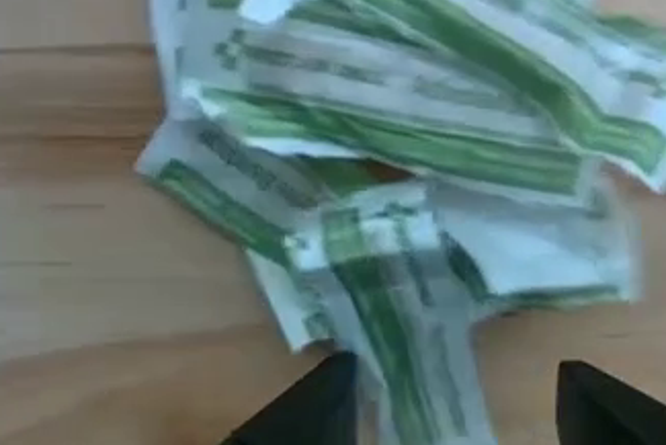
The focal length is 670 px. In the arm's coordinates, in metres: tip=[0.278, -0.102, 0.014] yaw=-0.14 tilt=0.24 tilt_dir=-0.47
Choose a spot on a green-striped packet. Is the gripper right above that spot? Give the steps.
Green-striped packet: pixel (365, 245)
Where the gripper would land: (459, 373)
Error right in the picture ≈ -0.016 m
Error up in the picture ≈ 0.026 m
Picture right, in the arm's axes = (cos(yaw), sin(yaw)) = (cos(-0.14), sin(-0.14)) = (0.990, -0.140)
Picture up, in the arm's axes = (-sin(yaw), cos(yaw)) = (0.140, 0.990)
Move = error right * picture right + error up * picture up = -0.016 * (0.990, -0.140) + 0.026 * (0.140, 0.990) = (-0.012, 0.028) m
New position = tip + move = (0.278, -0.102) + (-0.012, 0.028) = (0.266, -0.074) m
Distance to move = sqrt((-0.012)^2 + 0.028^2) = 0.030 m
Lined up (within 0.02 m)? 0.030 >= 0.02, so no
